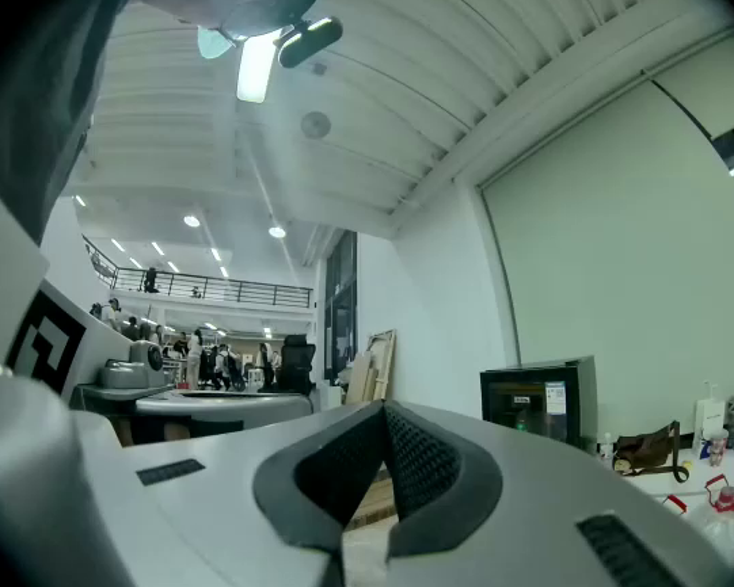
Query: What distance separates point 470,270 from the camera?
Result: 1.46 m
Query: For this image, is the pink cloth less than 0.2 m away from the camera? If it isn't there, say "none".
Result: none
